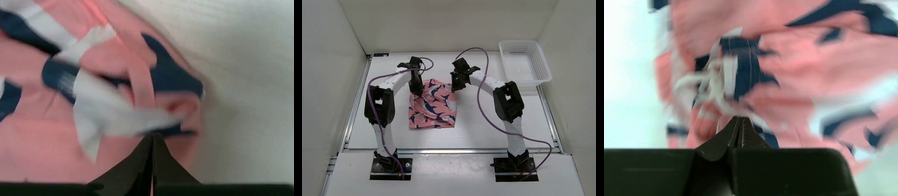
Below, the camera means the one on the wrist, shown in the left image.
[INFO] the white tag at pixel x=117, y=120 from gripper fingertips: 24 millimetres
